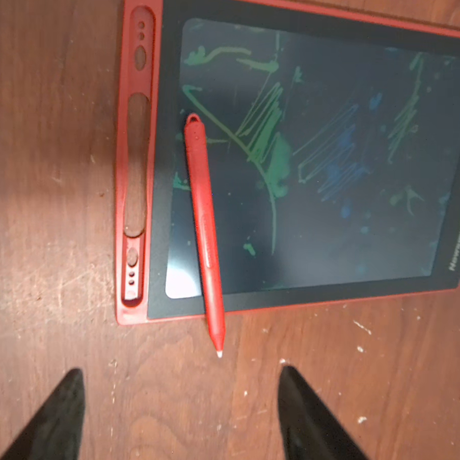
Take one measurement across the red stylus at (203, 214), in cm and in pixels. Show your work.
True span ≈ 11.6 cm
Edge pixels: (192, 113), (219, 355)
Span in pixels = √((219 − 192)² + (355 − 113)²) = 244 px
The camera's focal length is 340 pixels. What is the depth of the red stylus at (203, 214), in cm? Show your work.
Distance = focal length × true span ÷ span in pixels = 340 × 11.6 ÷ 244 = 16.2 cm
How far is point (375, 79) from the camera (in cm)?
17.1
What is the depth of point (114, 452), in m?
0.19
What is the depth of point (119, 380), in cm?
17.7
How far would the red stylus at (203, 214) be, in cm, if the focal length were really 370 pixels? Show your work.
Distance = focal length × true span ÷ span in pixels = 370 × 11.6 ÷ 244 = 17.6 cm
